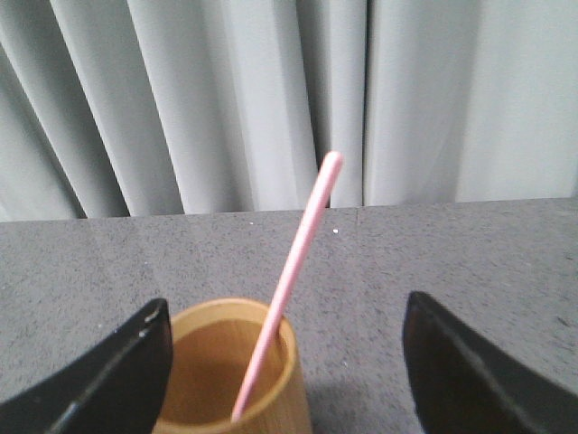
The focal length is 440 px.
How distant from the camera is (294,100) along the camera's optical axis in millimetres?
509

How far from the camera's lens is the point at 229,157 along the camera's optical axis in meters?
0.593

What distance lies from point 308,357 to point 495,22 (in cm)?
38.2

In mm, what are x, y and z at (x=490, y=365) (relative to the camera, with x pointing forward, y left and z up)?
(79, -36, -28)

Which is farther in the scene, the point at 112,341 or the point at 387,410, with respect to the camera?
the point at 387,410

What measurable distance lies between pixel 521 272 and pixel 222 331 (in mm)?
309

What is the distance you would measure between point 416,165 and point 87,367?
502mm

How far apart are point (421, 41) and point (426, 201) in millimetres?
201

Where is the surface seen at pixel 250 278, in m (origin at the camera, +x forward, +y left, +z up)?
(0.469, 0.037, -0.075)

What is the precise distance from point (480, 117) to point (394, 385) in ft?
1.085

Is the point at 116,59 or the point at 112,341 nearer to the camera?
the point at 112,341

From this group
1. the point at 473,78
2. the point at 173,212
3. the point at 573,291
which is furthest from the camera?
the point at 173,212

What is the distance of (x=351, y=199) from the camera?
0.561 metres

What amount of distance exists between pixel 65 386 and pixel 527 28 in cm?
51.2

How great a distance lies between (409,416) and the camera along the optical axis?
1.045ft

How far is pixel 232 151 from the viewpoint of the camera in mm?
586

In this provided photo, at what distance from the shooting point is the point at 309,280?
0.457 metres

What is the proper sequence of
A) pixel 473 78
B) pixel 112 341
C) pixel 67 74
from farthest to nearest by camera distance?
1. pixel 67 74
2. pixel 473 78
3. pixel 112 341

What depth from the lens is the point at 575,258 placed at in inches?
17.03

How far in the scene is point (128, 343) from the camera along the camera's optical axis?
0.292 ft

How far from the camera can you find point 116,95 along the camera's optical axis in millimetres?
548

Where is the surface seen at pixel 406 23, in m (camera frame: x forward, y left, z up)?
(0.444, -0.120, 0.181)

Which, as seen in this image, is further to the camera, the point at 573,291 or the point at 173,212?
the point at 173,212
